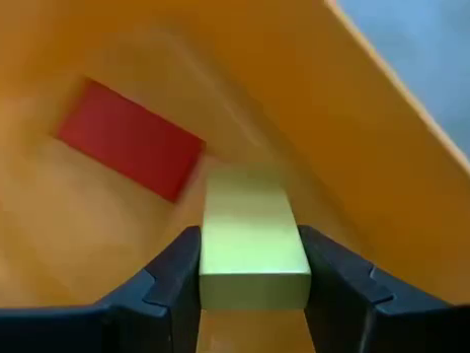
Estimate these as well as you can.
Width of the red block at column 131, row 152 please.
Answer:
About 2.9 centimetres
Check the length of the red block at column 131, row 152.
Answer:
About 5.8 centimetres
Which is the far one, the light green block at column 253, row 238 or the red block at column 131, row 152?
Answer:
The red block
